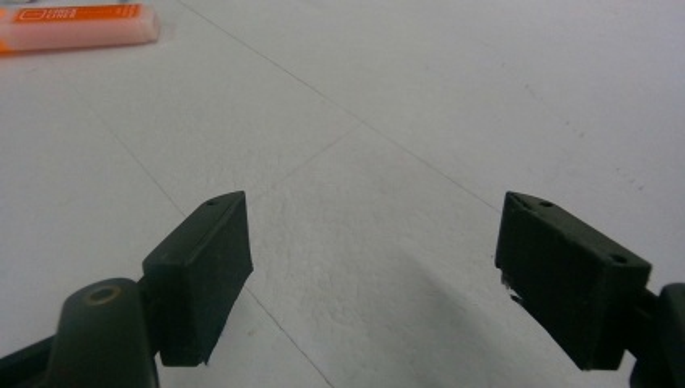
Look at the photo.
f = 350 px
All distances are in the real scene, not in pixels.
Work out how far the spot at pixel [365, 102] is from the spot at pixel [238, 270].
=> about 127 millimetres
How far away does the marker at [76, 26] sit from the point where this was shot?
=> about 201 millimetres
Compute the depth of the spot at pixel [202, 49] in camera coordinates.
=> about 214 millimetres
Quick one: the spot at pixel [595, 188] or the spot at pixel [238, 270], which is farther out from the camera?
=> the spot at pixel [595, 188]
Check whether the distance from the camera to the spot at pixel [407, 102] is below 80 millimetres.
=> no
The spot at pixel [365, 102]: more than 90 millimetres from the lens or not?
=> yes
